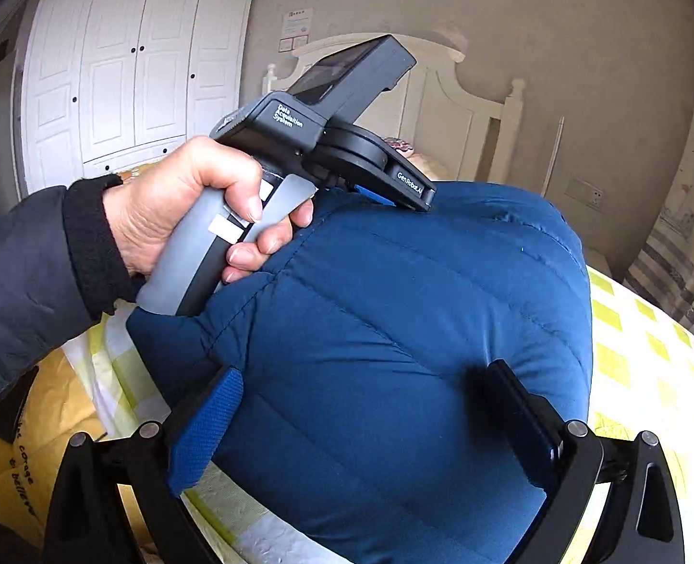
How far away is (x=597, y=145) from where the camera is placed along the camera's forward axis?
0.704 meters

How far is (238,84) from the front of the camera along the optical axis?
5.660ft

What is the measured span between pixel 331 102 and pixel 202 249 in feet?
0.347

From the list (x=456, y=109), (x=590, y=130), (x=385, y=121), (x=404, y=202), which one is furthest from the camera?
(x=385, y=121)

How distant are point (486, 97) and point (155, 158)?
1.877 metres

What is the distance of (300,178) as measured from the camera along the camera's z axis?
0.556 feet

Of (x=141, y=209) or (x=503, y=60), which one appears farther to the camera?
(x=503, y=60)

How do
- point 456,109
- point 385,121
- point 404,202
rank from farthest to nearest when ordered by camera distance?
1. point 385,121
2. point 456,109
3. point 404,202

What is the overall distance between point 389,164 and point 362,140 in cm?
2.3

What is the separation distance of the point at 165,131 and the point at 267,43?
914 millimetres

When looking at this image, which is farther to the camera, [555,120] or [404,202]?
[555,120]

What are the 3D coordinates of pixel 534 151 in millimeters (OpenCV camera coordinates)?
(711, -511, 889)

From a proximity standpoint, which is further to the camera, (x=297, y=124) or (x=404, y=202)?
(x=404, y=202)

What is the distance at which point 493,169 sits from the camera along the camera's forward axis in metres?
1.010

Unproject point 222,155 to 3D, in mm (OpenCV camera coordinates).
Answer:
(-65, -65, 134)

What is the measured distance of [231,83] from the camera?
65.55 inches

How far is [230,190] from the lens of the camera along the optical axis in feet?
0.467

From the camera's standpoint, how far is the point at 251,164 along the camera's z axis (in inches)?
5.61

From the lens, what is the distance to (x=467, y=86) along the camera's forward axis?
94.9cm

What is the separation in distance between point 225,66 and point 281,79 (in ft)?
1.594

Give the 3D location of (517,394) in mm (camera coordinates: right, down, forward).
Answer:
(57, 38, 83)

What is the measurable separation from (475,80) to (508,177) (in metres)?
0.432

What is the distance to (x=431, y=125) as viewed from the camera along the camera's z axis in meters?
1.108
